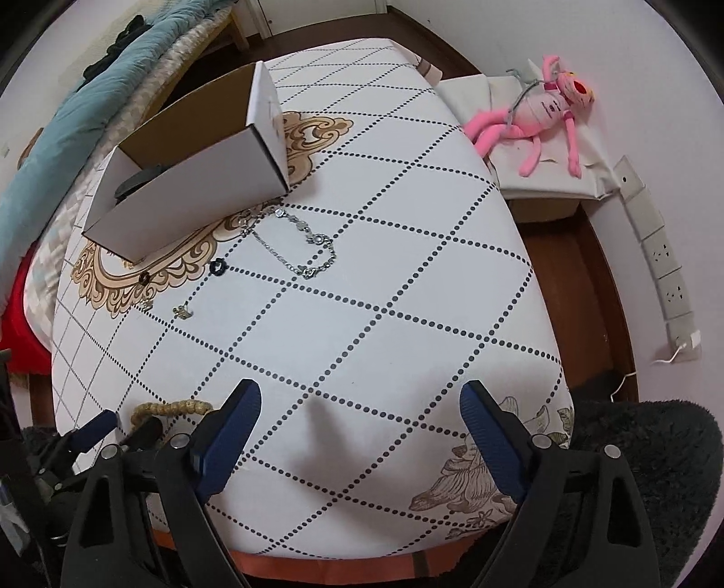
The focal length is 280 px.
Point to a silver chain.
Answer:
[300, 247]

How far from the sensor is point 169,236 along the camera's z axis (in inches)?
7.48

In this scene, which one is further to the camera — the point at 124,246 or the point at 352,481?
the point at 124,246

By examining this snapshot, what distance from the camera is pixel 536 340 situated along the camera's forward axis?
0.469ft

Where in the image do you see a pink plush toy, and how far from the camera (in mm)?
(538, 118), 418 mm

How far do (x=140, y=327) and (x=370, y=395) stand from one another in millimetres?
198

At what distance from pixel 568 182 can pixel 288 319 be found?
1.999 ft

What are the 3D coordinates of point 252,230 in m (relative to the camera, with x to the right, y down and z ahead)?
(-0.078, -0.056, 0.187)

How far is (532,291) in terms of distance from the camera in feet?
0.49

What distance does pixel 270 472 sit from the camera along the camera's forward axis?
0.473 ft

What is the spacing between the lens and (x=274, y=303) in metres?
0.17

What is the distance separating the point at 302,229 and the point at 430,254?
0.279 feet

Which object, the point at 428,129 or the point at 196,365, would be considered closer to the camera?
the point at 196,365

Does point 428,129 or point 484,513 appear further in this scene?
point 428,129

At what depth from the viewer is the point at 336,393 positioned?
153 mm

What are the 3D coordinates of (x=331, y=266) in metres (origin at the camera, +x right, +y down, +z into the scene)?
(-0.018, -0.026, 0.172)

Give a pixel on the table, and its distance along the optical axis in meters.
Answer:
[407,294], 0.161 meters

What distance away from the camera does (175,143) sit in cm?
20.4

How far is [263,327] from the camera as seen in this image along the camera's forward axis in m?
0.17

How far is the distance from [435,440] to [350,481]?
0.05 metres
